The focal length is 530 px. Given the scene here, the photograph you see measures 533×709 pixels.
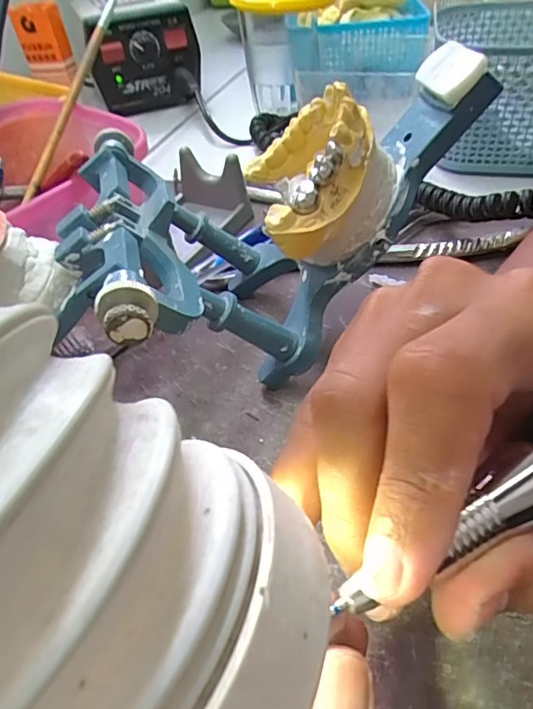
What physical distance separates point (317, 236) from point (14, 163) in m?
0.260

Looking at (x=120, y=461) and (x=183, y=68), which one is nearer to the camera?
(x=120, y=461)

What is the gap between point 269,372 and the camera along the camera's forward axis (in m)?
0.235

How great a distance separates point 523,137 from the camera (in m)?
0.357

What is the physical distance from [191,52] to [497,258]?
379mm

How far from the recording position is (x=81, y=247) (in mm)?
203

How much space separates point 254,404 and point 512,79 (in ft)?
0.881

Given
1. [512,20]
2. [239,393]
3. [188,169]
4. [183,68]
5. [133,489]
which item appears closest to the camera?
[133,489]

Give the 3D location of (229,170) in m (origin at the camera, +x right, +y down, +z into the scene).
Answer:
(-0.024, -0.116, 0.342)

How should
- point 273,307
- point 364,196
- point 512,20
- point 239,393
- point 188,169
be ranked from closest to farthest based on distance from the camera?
1. point 364,196
2. point 239,393
3. point 273,307
4. point 188,169
5. point 512,20

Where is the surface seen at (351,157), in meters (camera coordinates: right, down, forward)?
(0.031, -0.072, 0.197)

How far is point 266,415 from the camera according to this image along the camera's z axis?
230mm

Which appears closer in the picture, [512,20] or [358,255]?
[358,255]

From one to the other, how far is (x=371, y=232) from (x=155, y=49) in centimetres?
40.0

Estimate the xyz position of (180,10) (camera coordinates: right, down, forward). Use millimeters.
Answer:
(-78, -311, 496)

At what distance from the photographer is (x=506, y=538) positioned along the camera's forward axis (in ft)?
0.361

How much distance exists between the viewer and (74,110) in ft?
1.104

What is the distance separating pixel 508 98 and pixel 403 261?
0.138 metres

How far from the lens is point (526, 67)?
0.328m

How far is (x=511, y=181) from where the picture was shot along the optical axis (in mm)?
388

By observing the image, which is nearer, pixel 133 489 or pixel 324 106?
pixel 133 489

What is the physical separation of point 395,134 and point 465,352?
16.3 centimetres

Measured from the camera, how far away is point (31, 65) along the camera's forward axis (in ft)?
1.603
